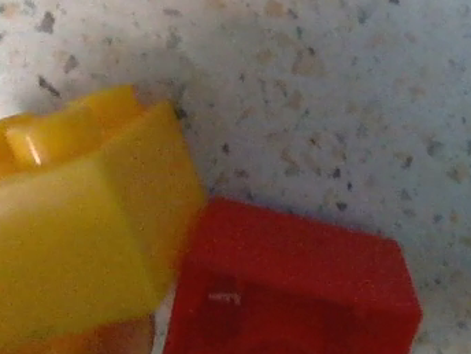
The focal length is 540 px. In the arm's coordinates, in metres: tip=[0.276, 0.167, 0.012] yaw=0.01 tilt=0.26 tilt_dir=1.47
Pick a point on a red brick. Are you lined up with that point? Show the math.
Red brick: pixel (279, 324)
Spot straight below the gripper: (323, 309)
Error right in the image ≈ -0.006 m
Error up in the image ≈ 0.010 m (measured in the arm's xy plane; from this camera angle, the point appears below the landing spot)
Image right, in the arm's axes = (cos(yaw), sin(yaw)) = (cos(0.01), sin(0.01)) = (1.000, 0.010)
Image up, in the arm's axes = (-sin(yaw), cos(yaw)) = (-0.010, 1.000)
Move = error right × image right + error up × image up = -0.006 × (1.000, 0.010) + 0.010 × (-0.010, 1.000) = (-0.006, 0.010) m
New position = tip + move = (0.276, 0.167) + (-0.006, 0.010) = (0.270, 0.177) m
Length of the move = √((-0.006)² + 0.010²) = 0.012 m
Lined up (within 0.02 m)? 0.012 < 0.02, so yes
